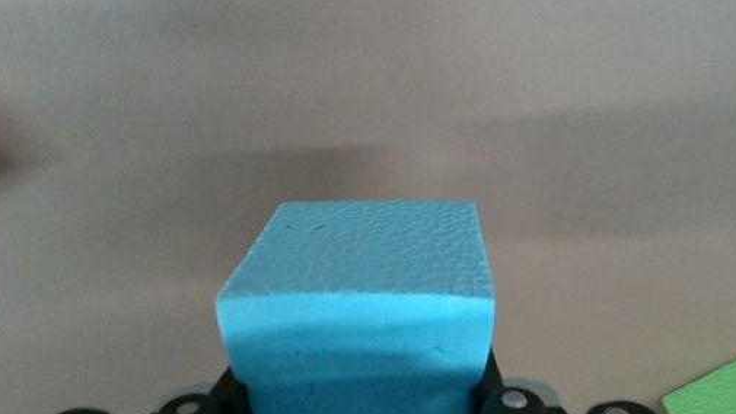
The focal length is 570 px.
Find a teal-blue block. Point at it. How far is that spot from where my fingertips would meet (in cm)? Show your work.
Where the fingertips would meet: at (370, 346), depth ≈ 16.4 cm
Teal-blue block: at (356, 306), depth ≈ 11.3 cm
Forward = object depth - fingertip depth = 11.3 - 16.4 = -5.1 cm
Right of the fingertips ≈ 0.1 cm
Down from the fingertips ≈ -2.6 cm
Straight-line distance = √(forward² + right² + down²) = √((-5.1)² + 0.1² + (-2.6)²) = 5.7 cm
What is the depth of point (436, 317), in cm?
11.3
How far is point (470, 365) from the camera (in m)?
0.118
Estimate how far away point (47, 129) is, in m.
0.266
